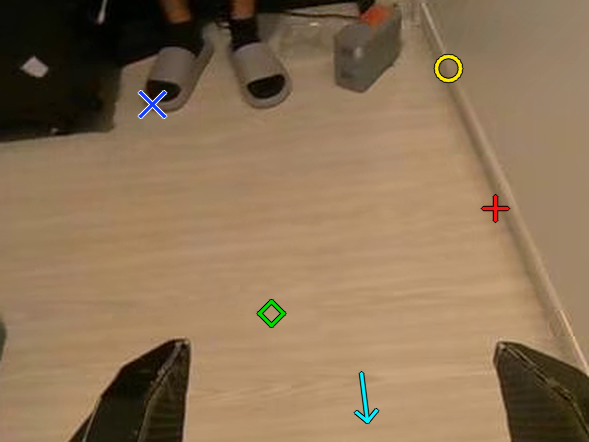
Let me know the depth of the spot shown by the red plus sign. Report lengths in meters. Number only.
1.15

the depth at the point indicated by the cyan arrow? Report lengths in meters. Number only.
0.89

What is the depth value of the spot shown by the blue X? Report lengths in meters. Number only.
1.43

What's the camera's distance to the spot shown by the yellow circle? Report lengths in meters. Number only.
1.34

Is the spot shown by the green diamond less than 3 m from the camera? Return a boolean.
true

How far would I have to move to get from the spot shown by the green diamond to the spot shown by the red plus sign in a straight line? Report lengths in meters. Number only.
0.44

